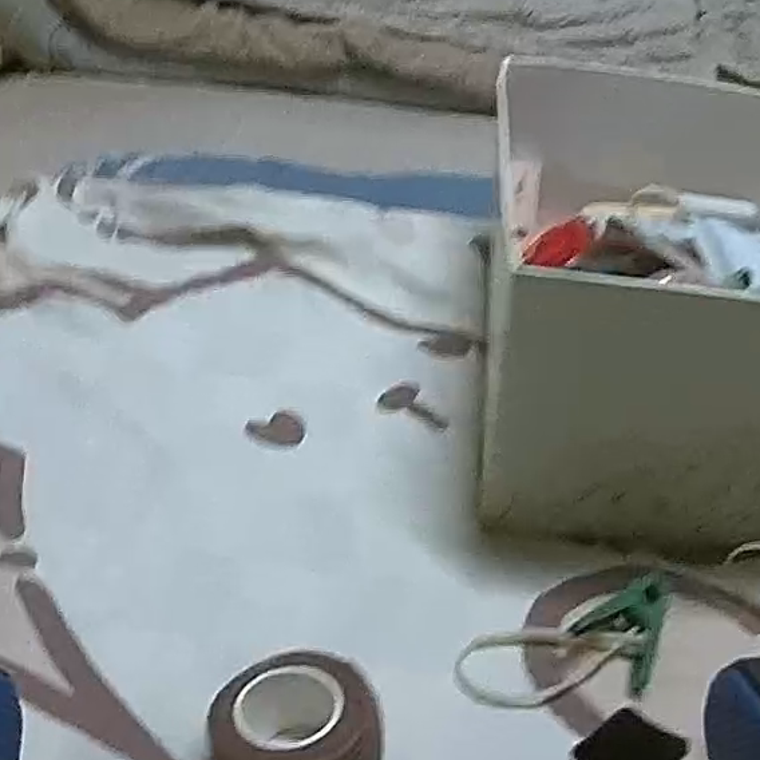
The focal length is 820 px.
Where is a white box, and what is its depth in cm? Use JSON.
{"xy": [642, 414], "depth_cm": 26.5}
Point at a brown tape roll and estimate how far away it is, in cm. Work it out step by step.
Pixel: (293, 728)
Endpoints: (208, 737), (381, 741)
Size in pixels = √((381 − 208)² + (741 − 737)²) = 173 px
Physical size ≈ 4.5 cm
Distance from the camera = focal length × physical size ÷ size in pixels = 820 × 4.5 ÷ 173 = 21.3 cm
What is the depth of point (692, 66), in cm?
73.1
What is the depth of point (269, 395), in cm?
36.6
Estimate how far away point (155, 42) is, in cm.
75.6
